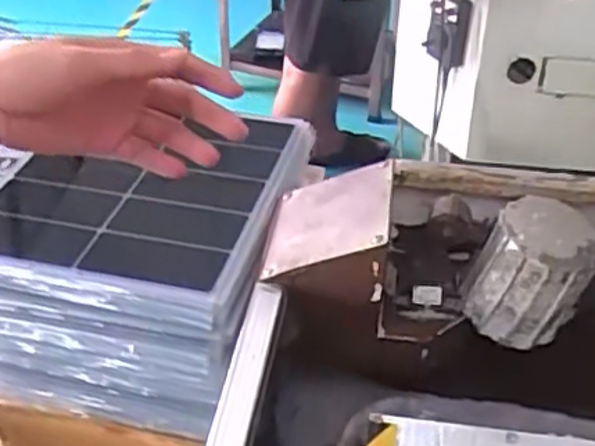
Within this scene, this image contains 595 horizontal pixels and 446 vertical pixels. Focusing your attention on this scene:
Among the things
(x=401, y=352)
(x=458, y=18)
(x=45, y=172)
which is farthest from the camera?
(x=458, y=18)

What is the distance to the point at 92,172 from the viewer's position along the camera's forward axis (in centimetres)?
84.6

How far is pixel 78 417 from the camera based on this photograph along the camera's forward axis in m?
0.821

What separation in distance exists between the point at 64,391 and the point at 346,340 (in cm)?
29.8

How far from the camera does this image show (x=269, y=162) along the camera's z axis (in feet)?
2.869

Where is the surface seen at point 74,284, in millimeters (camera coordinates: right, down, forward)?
(-211, 58, 743)

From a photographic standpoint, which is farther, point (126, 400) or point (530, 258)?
point (126, 400)

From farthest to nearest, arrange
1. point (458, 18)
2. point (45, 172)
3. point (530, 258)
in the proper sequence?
point (458, 18) → point (45, 172) → point (530, 258)

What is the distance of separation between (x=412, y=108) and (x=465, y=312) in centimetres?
88.4

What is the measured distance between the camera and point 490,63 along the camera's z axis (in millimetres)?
1359

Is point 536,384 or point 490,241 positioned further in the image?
point 536,384

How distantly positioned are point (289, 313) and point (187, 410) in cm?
13.9

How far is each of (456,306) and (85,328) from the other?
1.202ft

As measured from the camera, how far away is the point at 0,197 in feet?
2.805

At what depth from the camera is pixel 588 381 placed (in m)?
0.925

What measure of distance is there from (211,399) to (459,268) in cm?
29.6

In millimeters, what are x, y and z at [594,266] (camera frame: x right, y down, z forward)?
(268, 39, 694)

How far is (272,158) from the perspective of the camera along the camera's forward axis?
885 mm

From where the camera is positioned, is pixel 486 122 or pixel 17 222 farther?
pixel 486 122

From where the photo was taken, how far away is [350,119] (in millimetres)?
2697

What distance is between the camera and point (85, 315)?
756mm

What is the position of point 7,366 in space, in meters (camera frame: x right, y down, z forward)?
(-0.302, 0.150, 0.820)

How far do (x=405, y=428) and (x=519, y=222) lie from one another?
216mm
